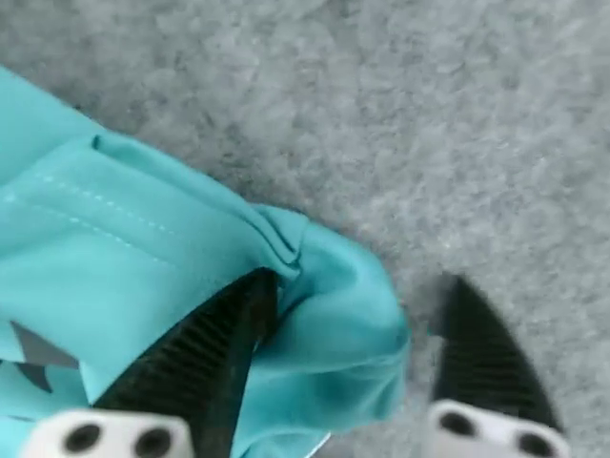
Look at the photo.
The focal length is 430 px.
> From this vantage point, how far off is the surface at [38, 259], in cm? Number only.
11.1
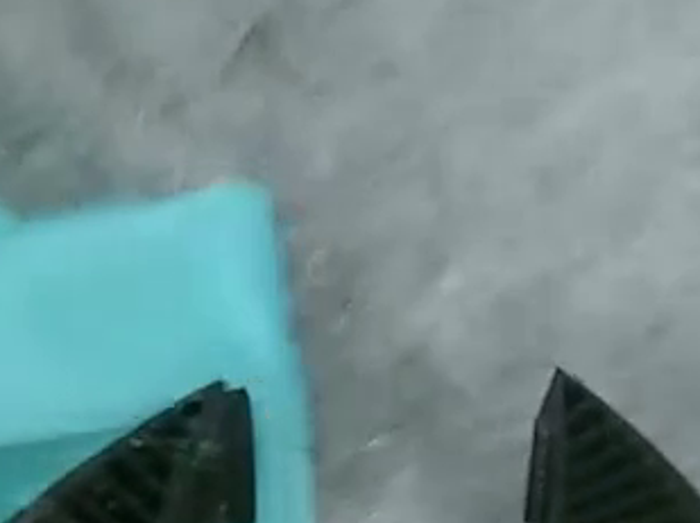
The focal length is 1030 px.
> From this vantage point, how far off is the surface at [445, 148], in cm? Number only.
15.8
